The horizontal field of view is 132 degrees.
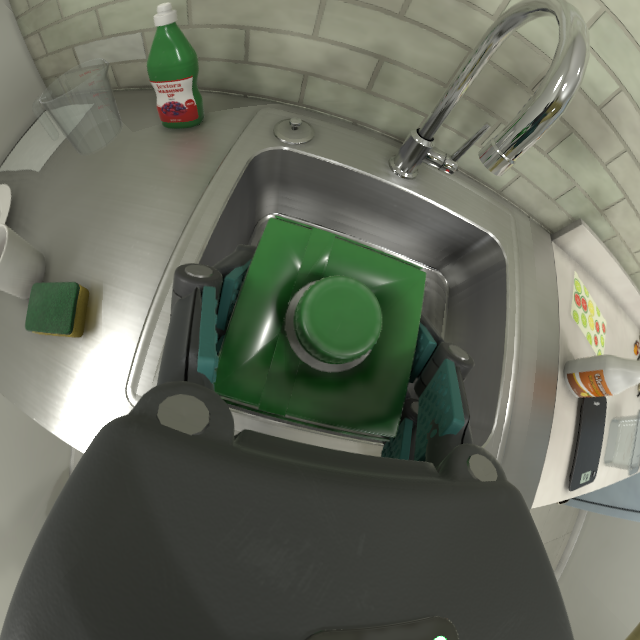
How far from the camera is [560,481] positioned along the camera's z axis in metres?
0.353

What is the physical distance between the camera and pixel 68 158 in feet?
0.967

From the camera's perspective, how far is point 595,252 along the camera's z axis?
0.422 meters

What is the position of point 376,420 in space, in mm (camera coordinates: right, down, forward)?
(20, 35, 90)

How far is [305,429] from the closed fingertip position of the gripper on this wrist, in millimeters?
204

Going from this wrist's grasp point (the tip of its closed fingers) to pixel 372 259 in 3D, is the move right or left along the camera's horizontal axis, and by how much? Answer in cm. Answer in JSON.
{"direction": "right", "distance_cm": 2.1}

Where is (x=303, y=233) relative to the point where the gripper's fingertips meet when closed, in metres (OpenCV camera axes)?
(-0.005, -0.037, -0.030)

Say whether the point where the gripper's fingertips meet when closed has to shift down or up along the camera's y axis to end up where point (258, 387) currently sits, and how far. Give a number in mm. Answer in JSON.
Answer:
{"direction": "down", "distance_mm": 17}

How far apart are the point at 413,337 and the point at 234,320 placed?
64 mm

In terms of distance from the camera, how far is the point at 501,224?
0.430m

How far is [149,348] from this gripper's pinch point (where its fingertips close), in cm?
24.4

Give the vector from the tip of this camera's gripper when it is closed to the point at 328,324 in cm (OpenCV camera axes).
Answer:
(0.4, -0.3, -5.0)

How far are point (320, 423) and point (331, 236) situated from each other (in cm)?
6.7

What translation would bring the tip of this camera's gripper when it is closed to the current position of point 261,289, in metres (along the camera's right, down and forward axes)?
(-0.018, -0.015, -0.037)

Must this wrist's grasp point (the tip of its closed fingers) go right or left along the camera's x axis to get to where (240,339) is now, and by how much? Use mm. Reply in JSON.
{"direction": "left", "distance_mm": 24}

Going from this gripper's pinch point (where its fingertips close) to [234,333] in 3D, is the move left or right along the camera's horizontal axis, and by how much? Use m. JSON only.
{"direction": "left", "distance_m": 0.026}

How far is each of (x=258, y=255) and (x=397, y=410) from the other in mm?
74

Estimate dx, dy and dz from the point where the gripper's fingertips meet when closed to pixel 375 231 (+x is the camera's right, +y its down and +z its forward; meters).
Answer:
(0.110, -0.177, 0.385)

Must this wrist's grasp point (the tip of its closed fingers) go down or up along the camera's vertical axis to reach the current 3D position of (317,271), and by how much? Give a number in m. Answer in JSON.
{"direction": "up", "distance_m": 0.022}

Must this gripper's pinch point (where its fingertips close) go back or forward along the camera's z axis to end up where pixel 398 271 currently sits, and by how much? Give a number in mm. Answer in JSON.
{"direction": "back", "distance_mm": 25}
